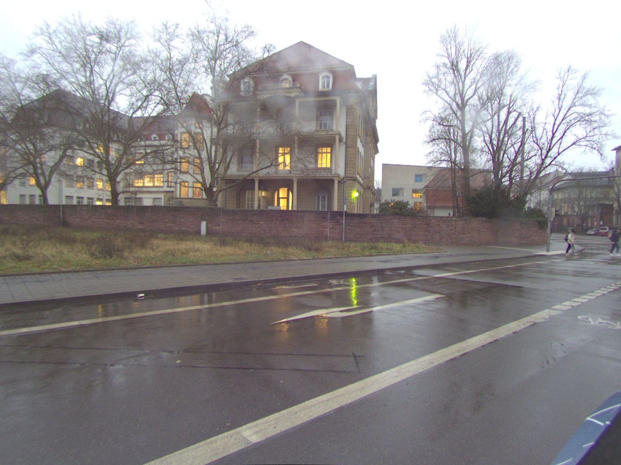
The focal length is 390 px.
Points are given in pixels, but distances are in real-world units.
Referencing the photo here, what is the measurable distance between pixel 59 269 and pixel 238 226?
2266 cm

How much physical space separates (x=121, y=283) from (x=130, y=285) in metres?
0.22

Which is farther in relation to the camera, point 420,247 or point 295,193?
point 295,193

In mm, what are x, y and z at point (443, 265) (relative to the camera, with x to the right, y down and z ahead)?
(5606, 1332, 16714)

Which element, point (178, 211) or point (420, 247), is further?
point (178, 211)

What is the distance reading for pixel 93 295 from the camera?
7.49 m

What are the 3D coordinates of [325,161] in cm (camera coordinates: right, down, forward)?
(188, -857, 4857)

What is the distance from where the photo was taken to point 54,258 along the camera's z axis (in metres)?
10.8

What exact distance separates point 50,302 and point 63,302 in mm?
216

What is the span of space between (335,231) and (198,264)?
1954cm

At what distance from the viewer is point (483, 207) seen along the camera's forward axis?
33.2 meters

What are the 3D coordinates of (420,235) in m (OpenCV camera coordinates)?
(8.79, 0.19, 31.36)

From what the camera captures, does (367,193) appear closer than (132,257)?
No

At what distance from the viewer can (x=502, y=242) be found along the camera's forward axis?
113ft

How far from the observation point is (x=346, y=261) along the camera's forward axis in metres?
15.0

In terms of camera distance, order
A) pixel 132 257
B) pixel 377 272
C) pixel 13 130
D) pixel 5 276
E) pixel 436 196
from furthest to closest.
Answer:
1. pixel 436 196
2. pixel 13 130
3. pixel 377 272
4. pixel 132 257
5. pixel 5 276

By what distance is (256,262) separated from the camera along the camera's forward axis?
43.9 feet

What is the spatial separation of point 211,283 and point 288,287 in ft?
6.23

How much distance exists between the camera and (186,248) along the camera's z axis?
14.9 m

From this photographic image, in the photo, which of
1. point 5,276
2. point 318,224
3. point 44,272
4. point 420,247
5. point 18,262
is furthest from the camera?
point 318,224

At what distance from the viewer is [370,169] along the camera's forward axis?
56.9 meters

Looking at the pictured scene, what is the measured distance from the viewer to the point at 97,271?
9.82m

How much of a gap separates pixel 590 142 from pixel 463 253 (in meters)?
20.4
